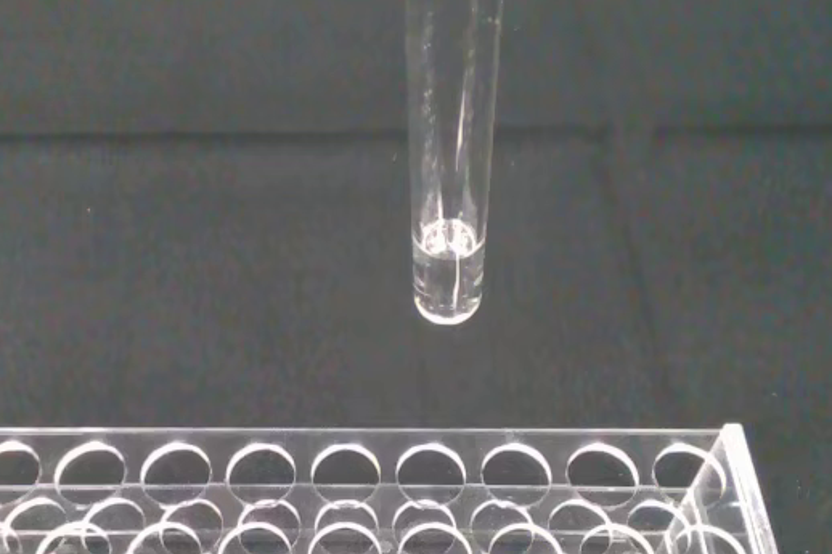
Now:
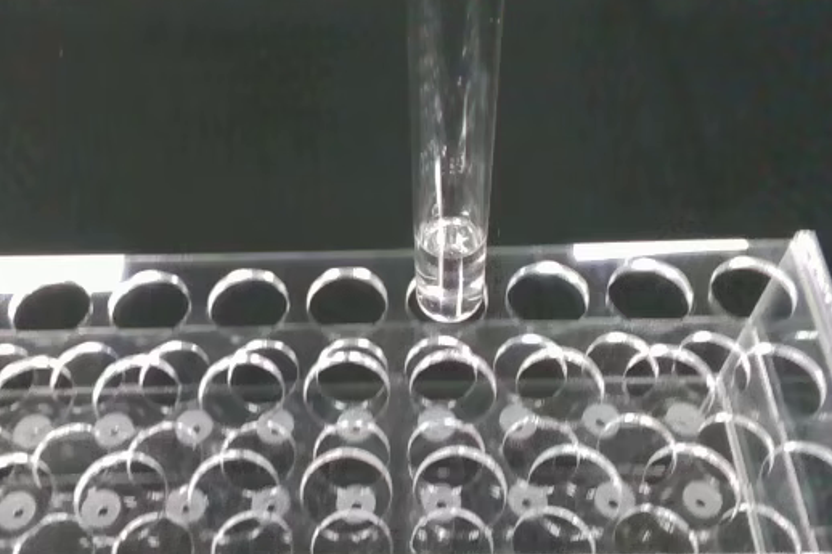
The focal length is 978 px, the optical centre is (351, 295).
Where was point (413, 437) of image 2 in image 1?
out of view
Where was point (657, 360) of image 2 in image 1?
[611, 525]
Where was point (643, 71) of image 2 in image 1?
[604, 243]
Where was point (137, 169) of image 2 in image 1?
[155, 322]
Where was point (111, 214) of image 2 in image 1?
[132, 364]
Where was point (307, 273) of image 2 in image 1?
[312, 446]
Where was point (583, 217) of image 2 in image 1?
[551, 378]
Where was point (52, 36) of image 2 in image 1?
[81, 194]
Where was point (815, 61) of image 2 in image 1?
[755, 239]
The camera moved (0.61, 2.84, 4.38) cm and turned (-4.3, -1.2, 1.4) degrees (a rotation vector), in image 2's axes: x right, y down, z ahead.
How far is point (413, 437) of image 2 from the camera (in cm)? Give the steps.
Same point in image 1: out of view, so can't triangulate
Depth by eye: about 27.4 cm
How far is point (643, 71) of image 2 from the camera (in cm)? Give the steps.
Same point in image 1: (604, 243)
Lens distortion: small
Corrected for the turn = (604, 243) rotated by (4.3, 1.2, -1.4) degrees = (626, 162)
Parallax in y = 162 - 71 = 91 px
Pixels from centre = 162 - 295 = -133 px
Depth = (focal length * move down - pixels from centre * move ahead) / parallax = (978 * 2.84 - (-133) * 4.38) / 91 = (2777.52 - (-582.54)) / 91 = 3360.06 / 91 = 36.9 cm
